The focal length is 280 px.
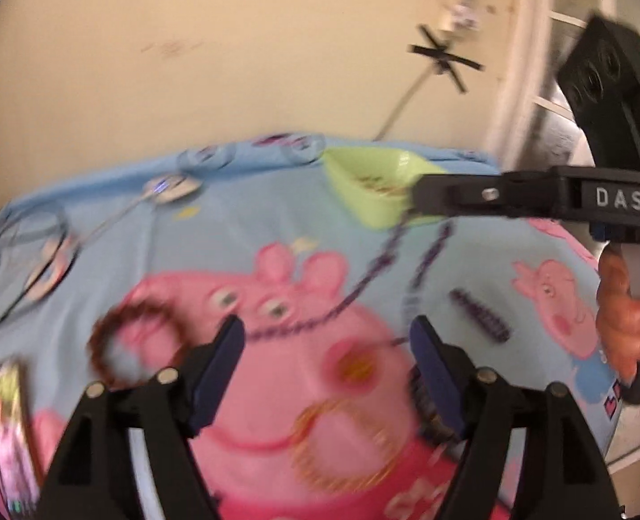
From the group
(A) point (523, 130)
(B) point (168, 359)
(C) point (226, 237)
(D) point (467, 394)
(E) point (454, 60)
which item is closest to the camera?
(D) point (467, 394)

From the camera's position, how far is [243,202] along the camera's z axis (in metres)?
0.340

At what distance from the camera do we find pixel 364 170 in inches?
16.82

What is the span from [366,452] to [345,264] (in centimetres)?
17.5

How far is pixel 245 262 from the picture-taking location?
0.850ft

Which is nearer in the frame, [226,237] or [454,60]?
[226,237]

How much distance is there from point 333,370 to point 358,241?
157mm

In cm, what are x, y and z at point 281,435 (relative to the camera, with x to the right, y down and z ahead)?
(-2.4, 10.9, 14.5)

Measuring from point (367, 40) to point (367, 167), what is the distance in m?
0.240

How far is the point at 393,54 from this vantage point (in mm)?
392

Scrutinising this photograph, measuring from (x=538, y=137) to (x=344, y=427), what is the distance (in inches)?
31.36

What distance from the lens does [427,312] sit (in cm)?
23.3

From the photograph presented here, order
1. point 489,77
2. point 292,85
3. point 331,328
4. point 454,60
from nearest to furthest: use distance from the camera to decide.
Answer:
point 331,328 < point 292,85 < point 454,60 < point 489,77

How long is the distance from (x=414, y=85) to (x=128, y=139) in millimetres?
533

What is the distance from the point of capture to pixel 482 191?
10.1 centimetres

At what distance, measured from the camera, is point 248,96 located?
1.205ft

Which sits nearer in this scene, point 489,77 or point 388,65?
point 388,65

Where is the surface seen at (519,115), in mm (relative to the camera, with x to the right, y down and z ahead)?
(541, -392, 523)

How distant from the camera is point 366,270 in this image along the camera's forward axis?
10.51 inches

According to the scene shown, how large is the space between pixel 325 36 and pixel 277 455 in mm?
522

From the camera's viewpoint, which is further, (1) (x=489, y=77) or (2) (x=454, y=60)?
(1) (x=489, y=77)

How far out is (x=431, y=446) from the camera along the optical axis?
142mm

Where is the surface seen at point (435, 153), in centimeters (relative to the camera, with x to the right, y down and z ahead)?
(25.2, -23.4, 53.4)
